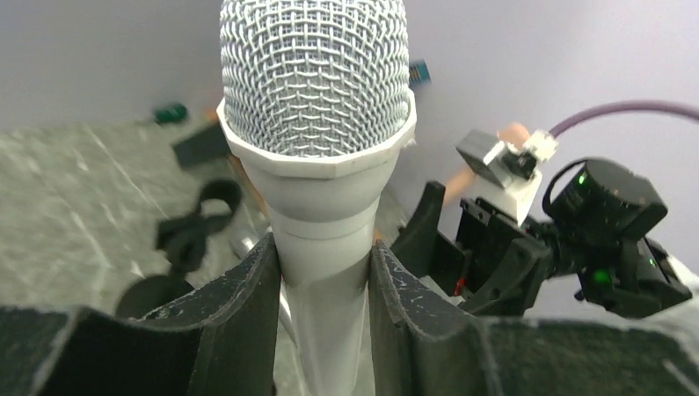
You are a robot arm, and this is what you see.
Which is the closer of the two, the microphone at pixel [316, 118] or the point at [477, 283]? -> microphone at pixel [316, 118]
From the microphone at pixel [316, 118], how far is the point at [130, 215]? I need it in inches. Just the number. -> 23.3
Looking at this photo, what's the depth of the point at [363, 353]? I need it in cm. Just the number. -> 63.9
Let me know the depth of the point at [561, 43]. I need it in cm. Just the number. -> 68.5
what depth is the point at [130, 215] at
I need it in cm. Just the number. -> 57.7
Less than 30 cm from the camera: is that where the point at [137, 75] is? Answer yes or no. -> No
